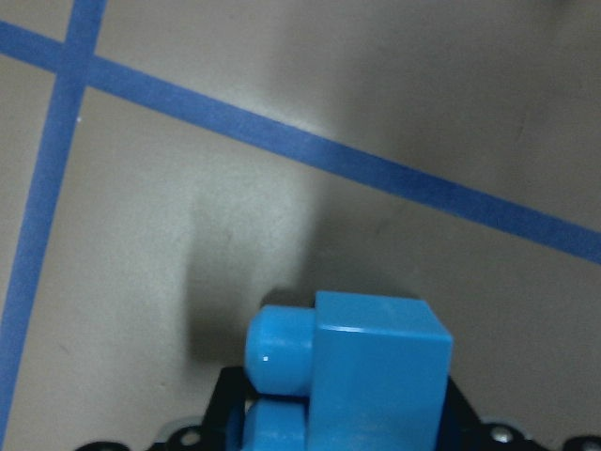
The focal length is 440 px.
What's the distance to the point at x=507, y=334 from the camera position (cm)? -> Approximately 15.1 cm
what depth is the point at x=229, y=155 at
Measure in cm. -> Approximately 14.3 cm
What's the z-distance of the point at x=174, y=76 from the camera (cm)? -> Approximately 13.9 cm
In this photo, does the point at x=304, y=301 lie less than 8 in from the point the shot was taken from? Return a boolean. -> True
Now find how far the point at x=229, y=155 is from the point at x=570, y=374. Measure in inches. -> Approximately 5.5 in
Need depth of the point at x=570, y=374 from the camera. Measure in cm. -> Approximately 15.2 cm
